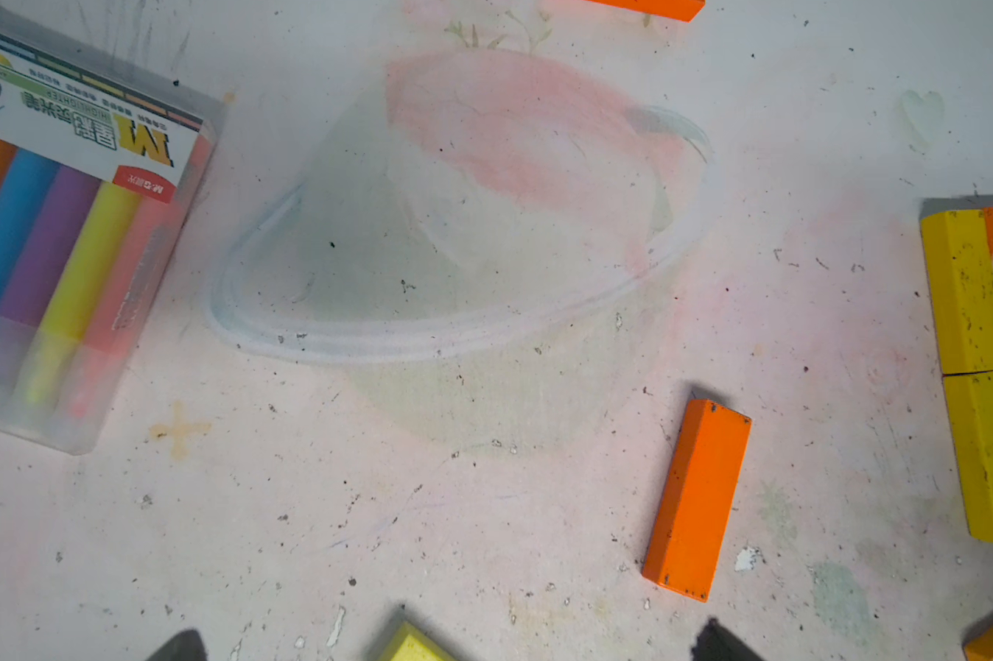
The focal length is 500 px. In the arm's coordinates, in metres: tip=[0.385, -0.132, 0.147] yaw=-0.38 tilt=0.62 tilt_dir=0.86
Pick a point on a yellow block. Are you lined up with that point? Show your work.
Yellow block: pixel (952, 230)
Going straight down, the gripper lands at: (383, 503)
Error right in the image ≈ 0.323 m
Error up in the image ≈ 0.134 m
Image right, in the arm's axes = (cos(yaw), sin(yaw)) = (cos(-0.38), sin(-0.38)) = (0.929, -0.371)
Image up, in the arm's axes = (-sin(yaw), cos(yaw)) = (0.371, 0.929)
Move = error right · image right + error up · image up = 0.323 · (0.929, -0.371) + 0.134 · (0.371, 0.929) = (0.350, 0.005) m
Target = tip + move = (0.385, -0.132) + (0.350, 0.005) = (0.735, -0.127) m
Distance to move = √(0.350² + 0.005²) = 0.350 m
Lined up (within 0.02 m)? 0.350 ≥ 0.02, so no
